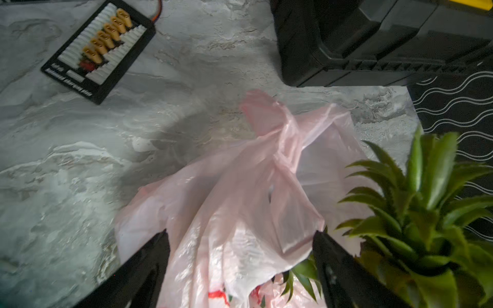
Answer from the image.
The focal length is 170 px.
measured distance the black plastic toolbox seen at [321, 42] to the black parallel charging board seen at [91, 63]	313 millimeters
